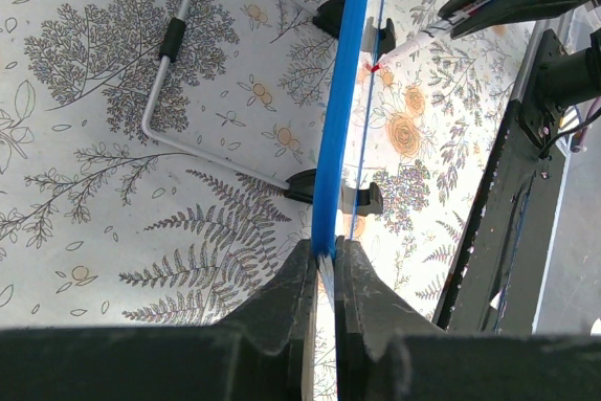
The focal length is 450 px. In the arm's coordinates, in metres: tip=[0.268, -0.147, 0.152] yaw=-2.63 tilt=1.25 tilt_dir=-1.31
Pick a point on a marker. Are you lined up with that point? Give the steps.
Marker: at (439, 29)
Spot straight below the gripper: (184, 282)
Gap right in the picture ≈ 0.115 m
Gap up in the picture ≈ 0.161 m
Picture right, in the arm's axes = (cos(yaw), sin(yaw)) = (cos(-2.63), sin(-2.63)) = (-0.872, -0.490)
Picture up, in the arm's axes = (-sin(yaw), cos(yaw)) = (0.490, -0.872)
Move = gap right · picture right + gap up · picture up = 0.115 · (-0.872, -0.490) + 0.161 · (0.490, -0.872) = (-0.021, -0.197) m
Target = tip + move = (0.268, -0.147) + (-0.021, -0.197) = (0.247, -0.344) m
Length of the move = √((-0.021)² + (-0.197)²) = 0.198 m
Lined up (within 0.02 m)? 0.198 ≥ 0.02, so no
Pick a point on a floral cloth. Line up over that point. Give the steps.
Floral cloth: at (69, 226)
Spot straight below the gripper: (184, 282)
Gap right in the picture ≈ -0.062 m
Gap up in the picture ≈ 0.024 m
Picture right, in the arm's axes = (cos(yaw), sin(yaw)) = (cos(-2.63), sin(-2.63)) = (-0.872, -0.490)
Picture up, in the arm's axes = (-sin(yaw), cos(yaw)) = (0.490, -0.872)
Move = gap right · picture right + gap up · picture up = -0.062 · (-0.872, -0.490) + 0.024 · (0.490, -0.872) = (0.066, 0.009) m
Target = tip + move = (0.268, -0.147) + (0.066, 0.009) = (0.334, -0.138) m
Length of the move = √(0.066² + 0.009²) = 0.067 m
Lined up before moving (within 0.02 m)? 0.067 ≥ 0.02, so no
